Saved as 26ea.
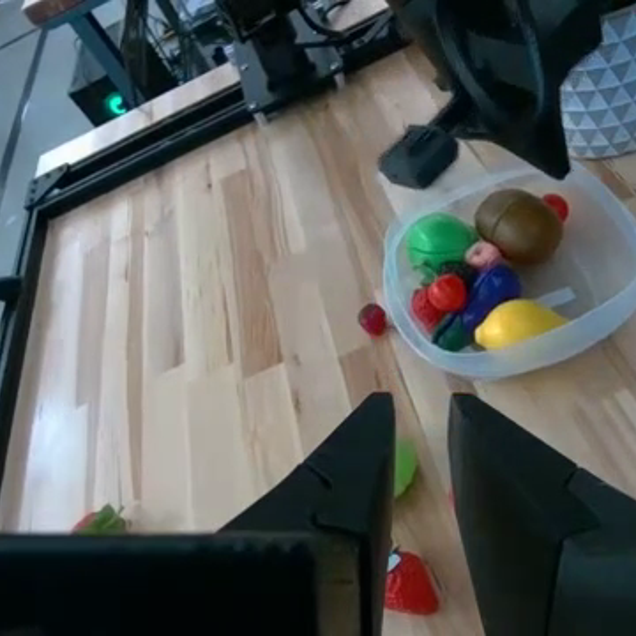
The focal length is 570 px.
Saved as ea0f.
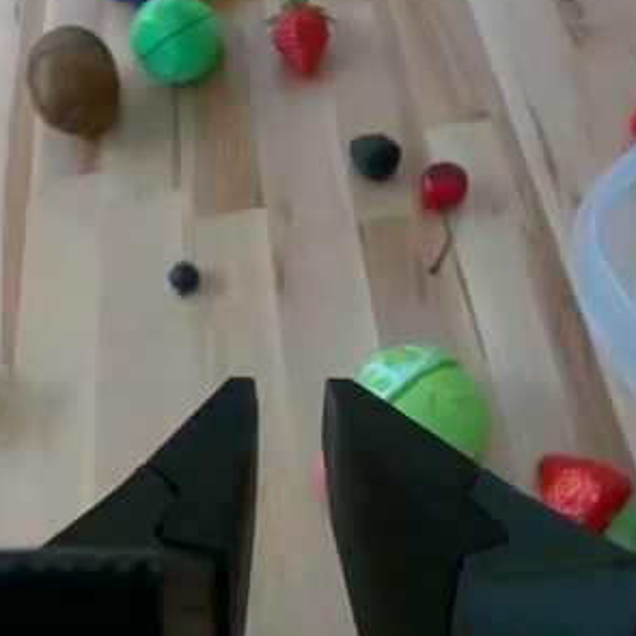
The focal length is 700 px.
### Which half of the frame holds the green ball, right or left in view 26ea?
right

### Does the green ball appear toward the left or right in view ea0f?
left

